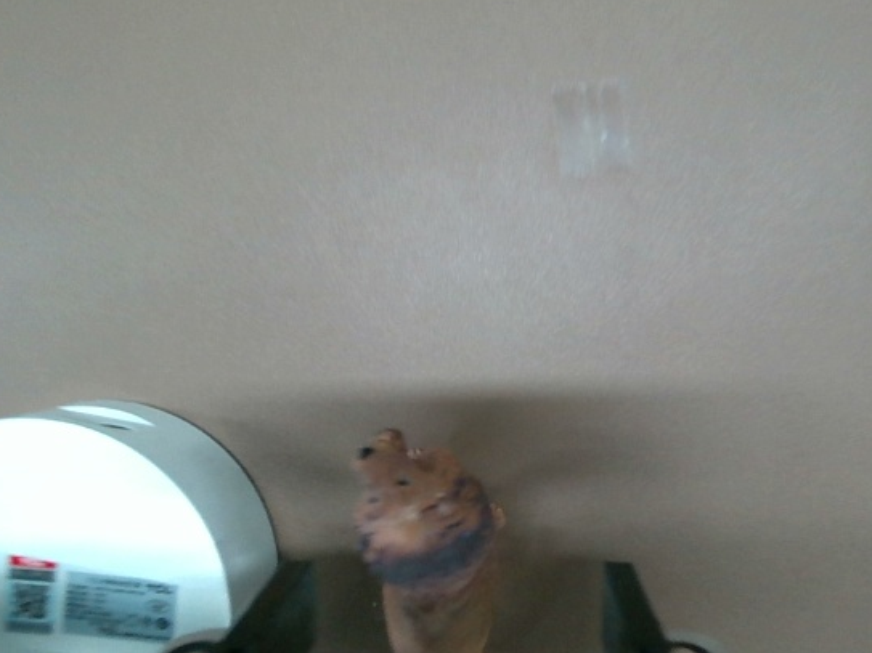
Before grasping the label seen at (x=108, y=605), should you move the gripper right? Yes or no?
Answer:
no
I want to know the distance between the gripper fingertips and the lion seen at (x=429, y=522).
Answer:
About 33 mm from the lion seen at (x=429, y=522).
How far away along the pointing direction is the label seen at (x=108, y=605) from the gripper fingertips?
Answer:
Something like 23 mm.
